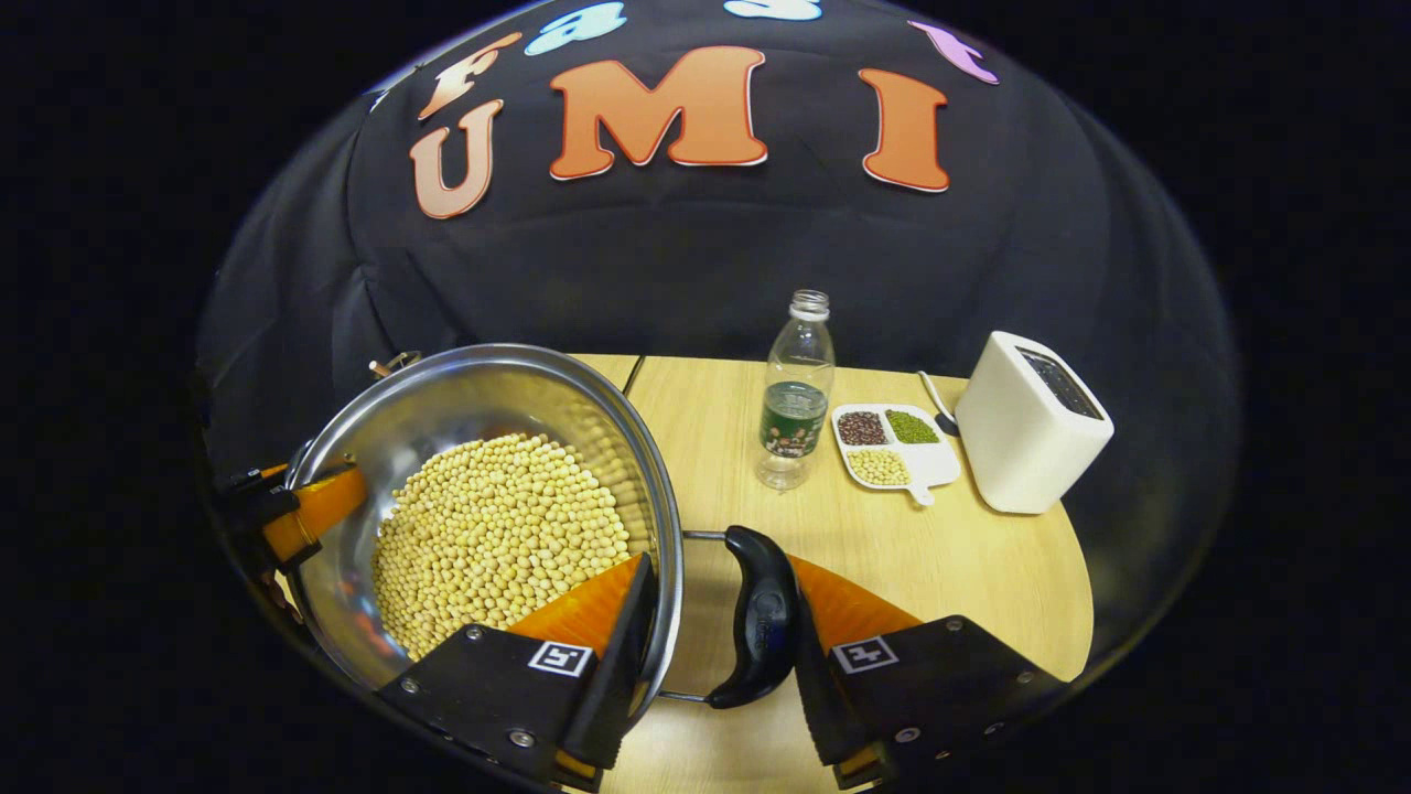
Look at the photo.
Were the photo reflected across its vertical midline, where would the white toaster at pixel x=1006, y=437 end up, left or right?

left

For someone looking through this camera's viewfinder, is the white toaster at pixel x=1006, y=437 on their right or left?

right

